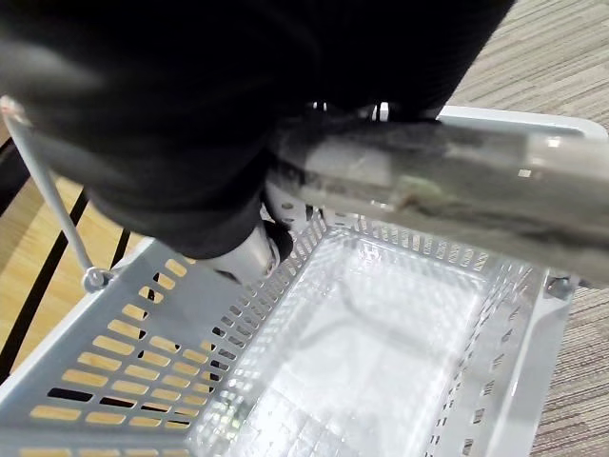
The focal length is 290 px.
(1) Taking depth into account, what's the distance between the surface at x=366, y=425 and the surface at x=258, y=428?
Solution: 113 mm
(2) Along the viewing direction, how far away is the surface at x=258, y=428?
Solution: 304 mm
(3) How far back is the surface at x=363, y=438 relative to the surface at x=195, y=195, as seen by the camera?
Solution: 216 mm
(4) Compute the depth of the surface at x=366, y=425 in camera coordinates.
Solution: 285 mm
(5) How much deeper does the surface at x=208, y=350 sit in the image than the surface at x=122, y=170?
Solution: 243 mm
(6) Tell me the distance from the viewpoint to the surface at x=422, y=131.
Solution: 64 mm
